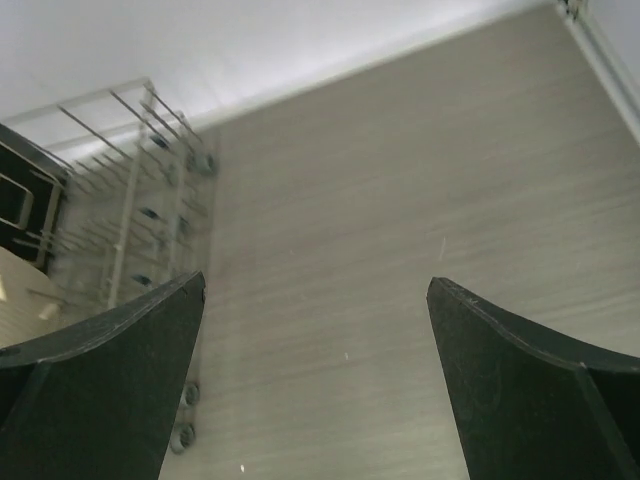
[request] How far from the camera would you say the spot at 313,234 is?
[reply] 52.0 centimetres
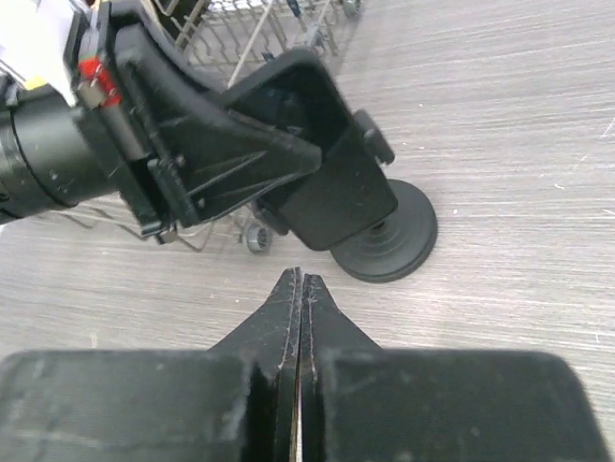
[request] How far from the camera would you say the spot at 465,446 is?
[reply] 2.9 centimetres
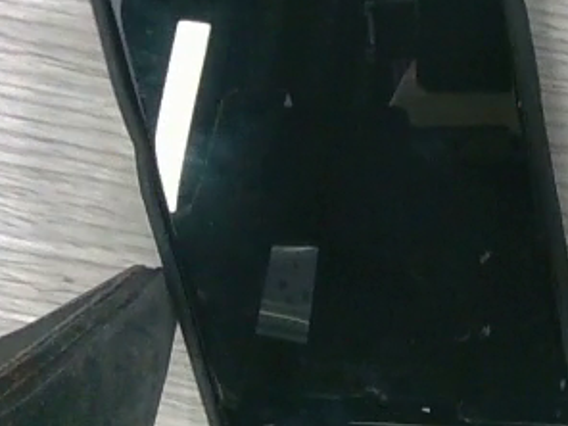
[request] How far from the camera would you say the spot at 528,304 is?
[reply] 14.4 centimetres
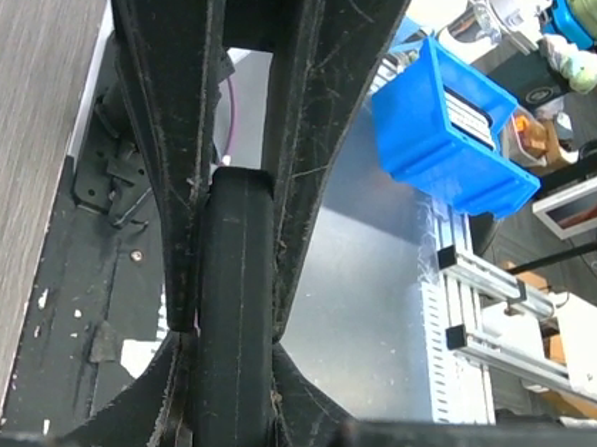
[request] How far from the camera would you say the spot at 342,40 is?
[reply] 9.9 centimetres
